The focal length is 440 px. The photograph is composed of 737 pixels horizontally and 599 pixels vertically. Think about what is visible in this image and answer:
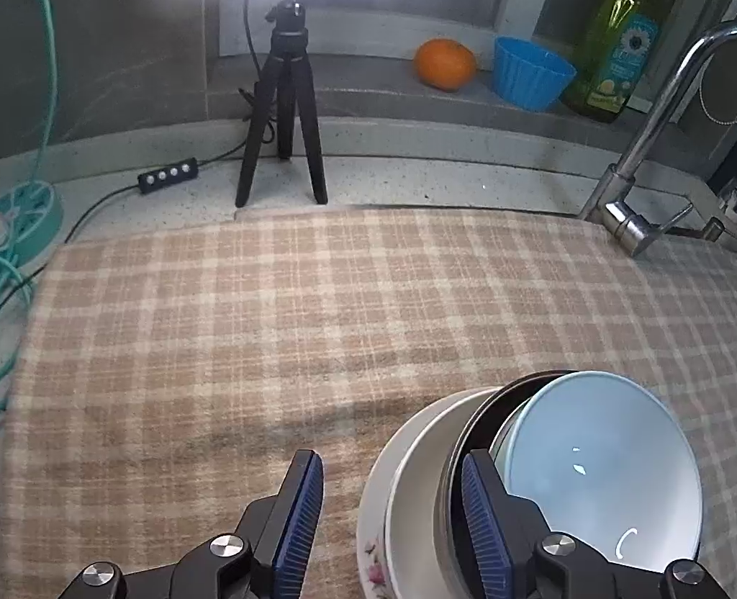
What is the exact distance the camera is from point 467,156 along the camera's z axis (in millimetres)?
545

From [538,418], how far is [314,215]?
0.951 feet

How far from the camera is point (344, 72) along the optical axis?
49.4 centimetres

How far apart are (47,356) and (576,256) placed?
1.613 feet

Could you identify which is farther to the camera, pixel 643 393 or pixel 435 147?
pixel 435 147

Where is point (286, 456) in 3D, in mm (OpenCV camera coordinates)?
(-53, 98, 264)

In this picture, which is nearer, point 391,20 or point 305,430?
point 305,430

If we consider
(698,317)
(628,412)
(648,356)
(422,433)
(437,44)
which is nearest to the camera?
(628,412)

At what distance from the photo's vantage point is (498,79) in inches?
19.81

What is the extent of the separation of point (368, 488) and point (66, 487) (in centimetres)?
20.1

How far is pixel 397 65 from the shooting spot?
52.5 centimetres

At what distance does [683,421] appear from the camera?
0.318 m

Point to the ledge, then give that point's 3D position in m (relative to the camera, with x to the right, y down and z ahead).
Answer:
(373, 96), at (0.003, -0.236, 0.475)

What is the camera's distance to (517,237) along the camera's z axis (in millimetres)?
426

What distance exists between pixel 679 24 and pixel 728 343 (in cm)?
59.1

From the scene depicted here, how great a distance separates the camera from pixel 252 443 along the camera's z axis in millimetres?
263

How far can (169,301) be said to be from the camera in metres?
0.321

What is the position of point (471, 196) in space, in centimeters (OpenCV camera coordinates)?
(12.1, -12.4, 50.8)
